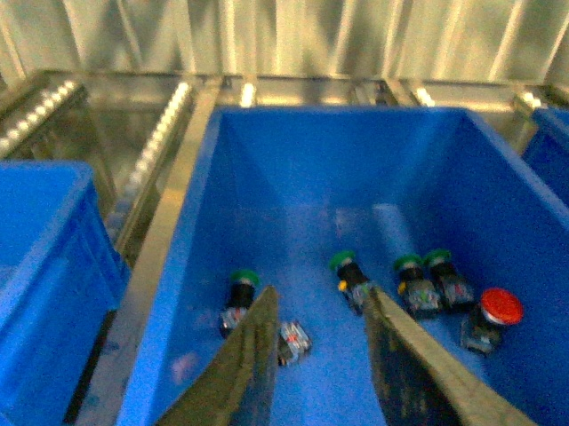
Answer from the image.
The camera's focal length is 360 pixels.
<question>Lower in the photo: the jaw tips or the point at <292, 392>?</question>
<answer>The point at <292, 392>.</answer>
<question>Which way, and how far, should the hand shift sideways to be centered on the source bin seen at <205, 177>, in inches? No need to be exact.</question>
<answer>3 inches left.</answer>
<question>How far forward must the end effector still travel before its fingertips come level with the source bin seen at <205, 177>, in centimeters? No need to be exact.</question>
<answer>26 centimeters.</answer>
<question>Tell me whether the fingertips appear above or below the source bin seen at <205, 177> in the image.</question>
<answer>Below.</answer>
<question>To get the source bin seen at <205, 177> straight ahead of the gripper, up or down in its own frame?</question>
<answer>Down.</answer>
